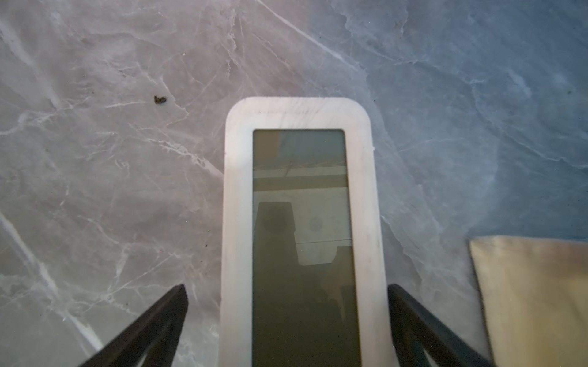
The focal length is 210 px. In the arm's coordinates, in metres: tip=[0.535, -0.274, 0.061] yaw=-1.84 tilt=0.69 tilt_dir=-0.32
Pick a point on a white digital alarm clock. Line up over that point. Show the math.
White digital alarm clock: at (299, 207)
Spot straight below the gripper: (288, 296)
Offset right in the picture ≈ 0.005 m
Offset up in the picture ≈ 0.039 m
Picture right, in the arm's axes = (cos(yaw), sin(yaw)) = (cos(-1.84), sin(-1.84)) = (-0.266, -0.964)
Picture up, in the arm's axes = (-sin(yaw), cos(yaw)) = (0.964, -0.266)
Move = offset right × picture right + offset up × picture up = 0.005 × (-0.266, -0.964) + 0.039 × (0.964, -0.266) = (0.036, -0.015) m
New position = tip + move = (0.535, -0.274) + (0.036, -0.015) = (0.571, -0.289) m
Length of the move = √(0.036² + (-0.015)²) = 0.039 m
Lined up before moving (within 0.02 m)? 0.039 ≥ 0.02, so no
